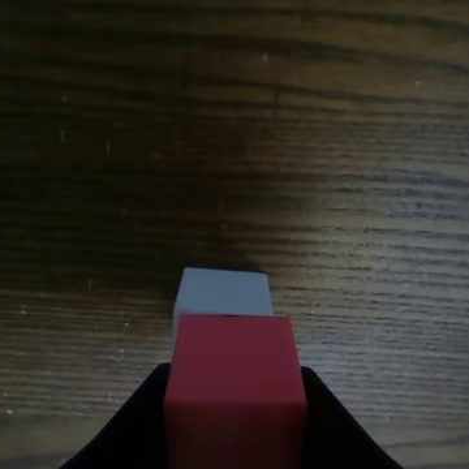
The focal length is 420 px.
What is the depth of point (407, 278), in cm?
13.2
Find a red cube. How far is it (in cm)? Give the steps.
Location: (233, 401)
Endpoints: (167, 392), (304, 392)
Size in the image = 304 - 167 = 137 px
Real size ≈ 2.5 cm
Distance from the camera = focal length · real size / size in the image = 420 · 2.5 / 137 = 7.7 cm
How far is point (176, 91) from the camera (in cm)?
11.5
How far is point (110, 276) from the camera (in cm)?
13.2
